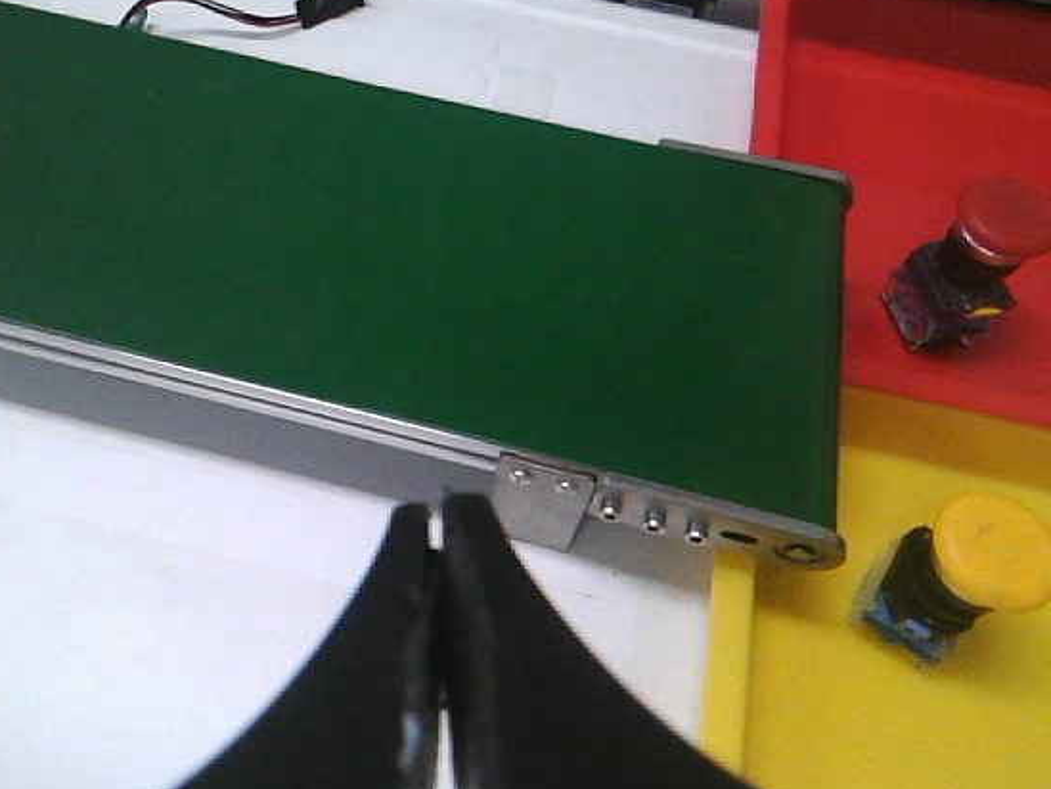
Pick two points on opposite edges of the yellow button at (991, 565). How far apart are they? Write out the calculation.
Actual size ≈ 3.5 cm
Endpoints: (991, 495), (991, 608)
Size in the image = 608 − 495 = 113 px
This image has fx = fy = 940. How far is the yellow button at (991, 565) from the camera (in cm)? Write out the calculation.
Distance = focal length × actual size ÷ size in the image = 940 × 3.5 ÷ 113 = 29.1 cm
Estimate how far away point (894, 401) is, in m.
0.376
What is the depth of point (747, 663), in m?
0.321
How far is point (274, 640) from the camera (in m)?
0.345
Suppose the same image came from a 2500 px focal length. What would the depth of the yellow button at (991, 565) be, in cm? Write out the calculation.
Distance = focal length × actual size ÷ size in the image = 2500 × 3.5 ÷ 113 = 77.4 cm
